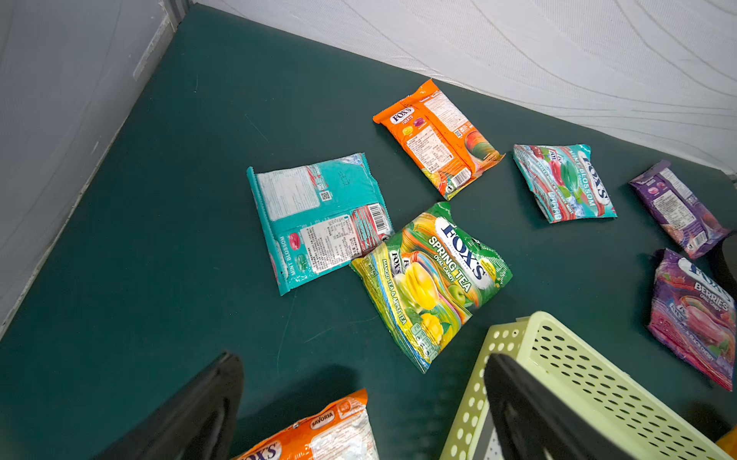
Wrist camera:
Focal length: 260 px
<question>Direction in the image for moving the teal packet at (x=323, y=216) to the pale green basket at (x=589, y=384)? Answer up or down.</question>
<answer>Down.</answer>
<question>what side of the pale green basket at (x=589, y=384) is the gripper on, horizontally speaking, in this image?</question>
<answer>Left.</answer>
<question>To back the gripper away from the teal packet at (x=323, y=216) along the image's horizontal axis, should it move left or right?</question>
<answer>Right.</answer>
